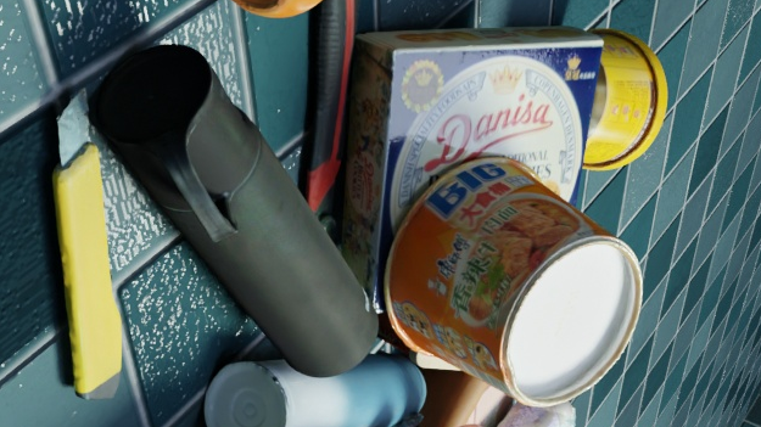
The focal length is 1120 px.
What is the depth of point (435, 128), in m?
0.75
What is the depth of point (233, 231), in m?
0.58
